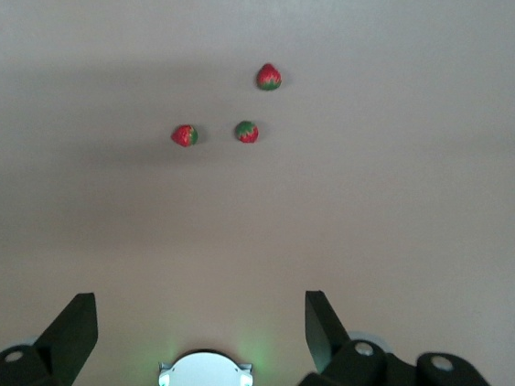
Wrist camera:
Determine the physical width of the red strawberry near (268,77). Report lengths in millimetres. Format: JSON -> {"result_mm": 34}
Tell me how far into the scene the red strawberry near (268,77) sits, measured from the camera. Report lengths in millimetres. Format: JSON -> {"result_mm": 491}
